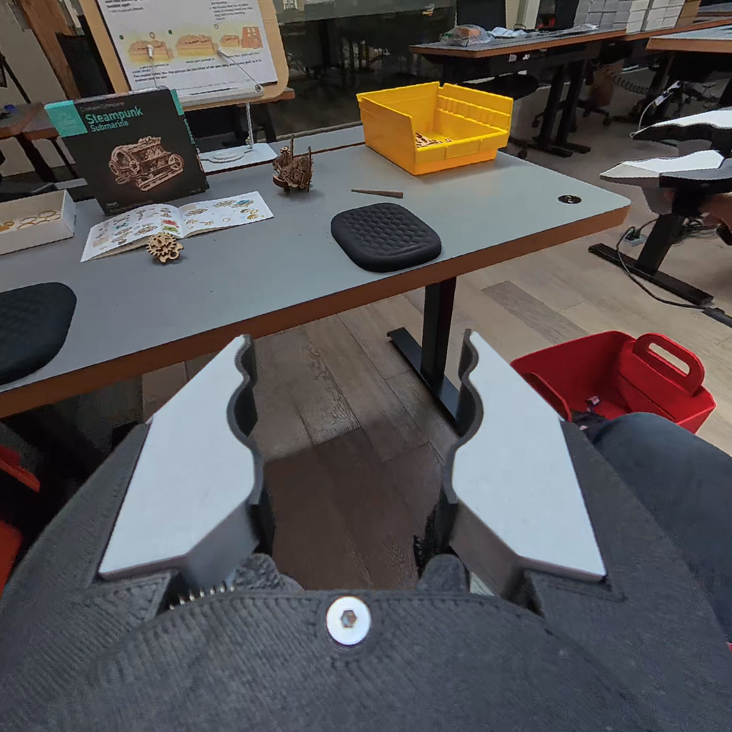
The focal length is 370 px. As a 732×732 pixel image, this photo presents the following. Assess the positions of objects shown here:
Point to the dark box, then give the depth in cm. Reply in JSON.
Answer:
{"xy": [131, 148], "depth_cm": 64.4}

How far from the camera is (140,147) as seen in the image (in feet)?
2.132

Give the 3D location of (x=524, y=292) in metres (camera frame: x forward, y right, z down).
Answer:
(1.693, 0.722, -0.337)

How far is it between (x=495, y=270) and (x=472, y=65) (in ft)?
4.839

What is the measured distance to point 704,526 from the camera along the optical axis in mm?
450

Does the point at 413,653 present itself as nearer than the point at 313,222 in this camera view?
Yes

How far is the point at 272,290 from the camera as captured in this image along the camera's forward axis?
470mm

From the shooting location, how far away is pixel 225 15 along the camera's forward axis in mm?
705

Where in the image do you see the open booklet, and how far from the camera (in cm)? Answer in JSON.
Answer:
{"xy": [178, 221], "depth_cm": 63.4}

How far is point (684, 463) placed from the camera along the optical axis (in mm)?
524

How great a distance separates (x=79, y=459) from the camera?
0.861 meters

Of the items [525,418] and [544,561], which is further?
[525,418]

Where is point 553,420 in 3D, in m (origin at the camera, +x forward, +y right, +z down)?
(0.090, 0.046, 0.013)

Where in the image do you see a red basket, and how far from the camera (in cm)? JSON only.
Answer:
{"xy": [609, 378], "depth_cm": 117.8}

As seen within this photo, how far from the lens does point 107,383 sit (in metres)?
0.409

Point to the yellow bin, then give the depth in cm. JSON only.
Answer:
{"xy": [434, 129], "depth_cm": 93.0}

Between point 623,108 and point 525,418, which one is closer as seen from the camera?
point 525,418

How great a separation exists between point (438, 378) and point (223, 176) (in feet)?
2.827

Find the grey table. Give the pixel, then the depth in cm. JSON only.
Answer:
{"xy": [254, 269], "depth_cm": 50.9}

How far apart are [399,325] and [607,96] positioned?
4319mm

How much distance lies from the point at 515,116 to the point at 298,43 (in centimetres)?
240.0

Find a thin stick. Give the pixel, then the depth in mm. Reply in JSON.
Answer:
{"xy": [377, 192], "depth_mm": 671}

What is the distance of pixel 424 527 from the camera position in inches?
37.84
